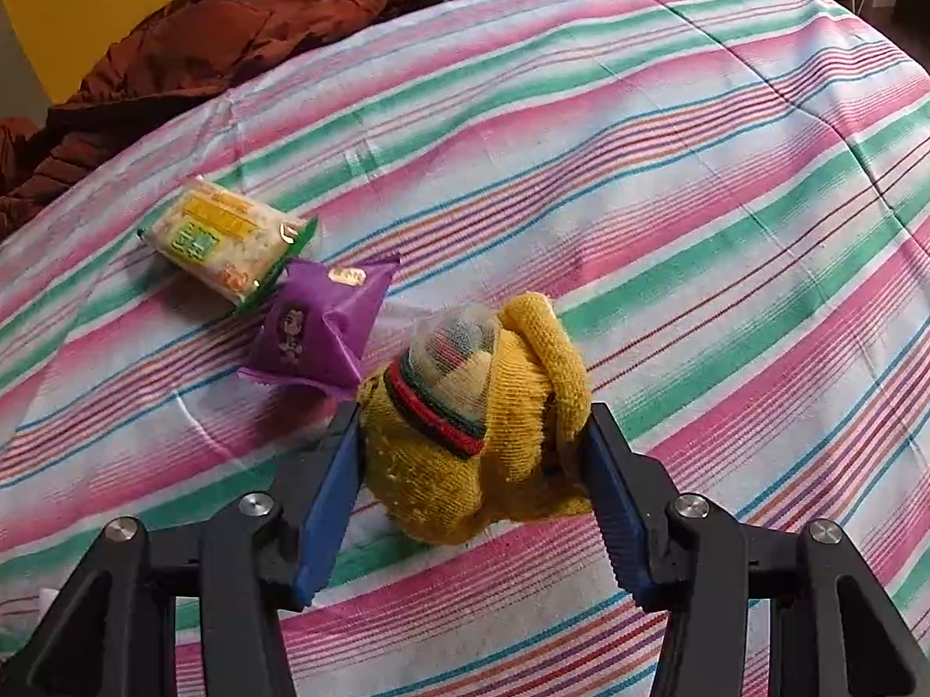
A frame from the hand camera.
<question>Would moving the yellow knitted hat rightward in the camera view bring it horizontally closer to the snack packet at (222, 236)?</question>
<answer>No</answer>
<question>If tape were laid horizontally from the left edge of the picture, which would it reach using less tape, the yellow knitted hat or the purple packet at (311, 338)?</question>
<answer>The purple packet</answer>
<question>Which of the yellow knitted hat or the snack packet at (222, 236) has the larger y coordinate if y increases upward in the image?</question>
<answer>The snack packet</answer>
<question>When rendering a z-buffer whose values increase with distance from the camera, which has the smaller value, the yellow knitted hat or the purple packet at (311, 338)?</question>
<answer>The yellow knitted hat</answer>
